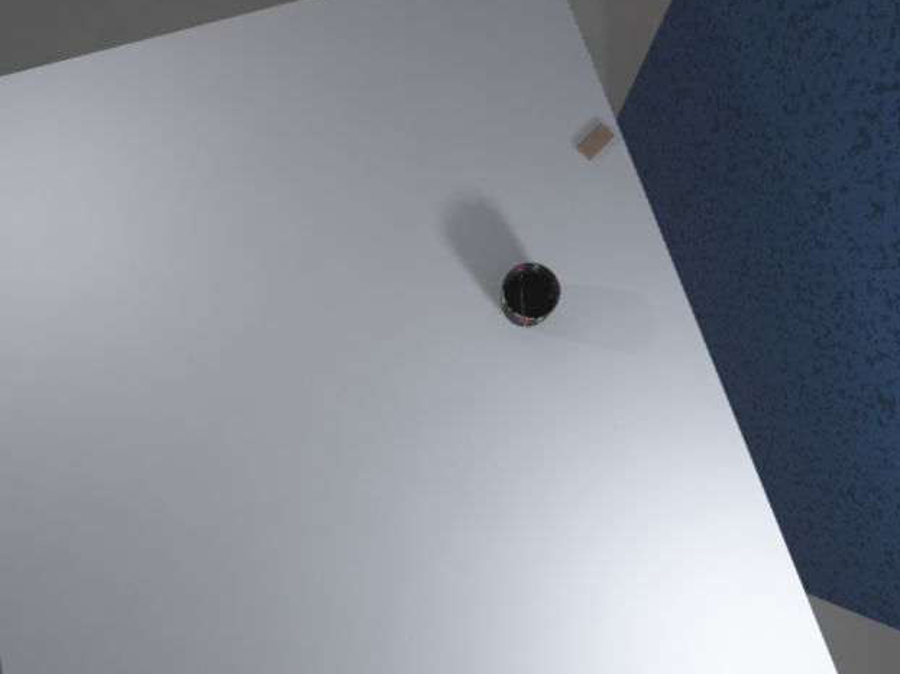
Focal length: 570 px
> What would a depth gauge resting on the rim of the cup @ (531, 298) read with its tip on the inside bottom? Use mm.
56 millimetres
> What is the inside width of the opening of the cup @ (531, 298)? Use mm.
69 millimetres
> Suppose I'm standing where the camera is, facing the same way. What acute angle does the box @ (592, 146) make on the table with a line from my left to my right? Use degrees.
45°
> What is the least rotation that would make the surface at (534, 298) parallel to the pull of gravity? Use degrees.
90°
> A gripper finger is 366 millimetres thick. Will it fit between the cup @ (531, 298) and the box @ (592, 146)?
no
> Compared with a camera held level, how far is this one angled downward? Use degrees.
78°
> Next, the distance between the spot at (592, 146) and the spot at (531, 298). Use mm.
234 millimetres
